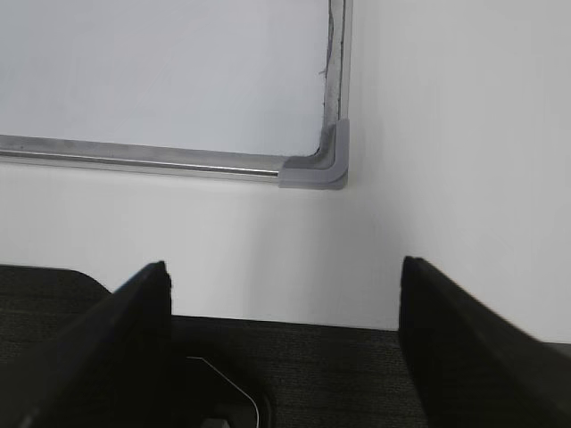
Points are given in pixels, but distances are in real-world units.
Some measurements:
What's the straight distance from pixel (318, 247) over to pixel (132, 74)?
=> It's about 19.0 cm.
distance pixel (405, 209) and pixel (81, 82)
=> approx 25.5 cm
Which lies at the greater depth: pixel (405, 209) or pixel (311, 373)?
=> I'd go with pixel (311, 373).
If you stretched a string from pixel (49, 270) straight to pixel (311, 373), how long would it be?
=> Estimated: 83.5 cm.
What is the distance between the camera and pixel (261, 163)?
=> 30.5 cm or so.
Find the depth of pixel (132, 74).
=> Roughly 33.0 cm from the viewpoint.
Is it more than 47 cm from the camera to pixel (49, 270)? Write 1 for yes and 0 for no.
=> 0
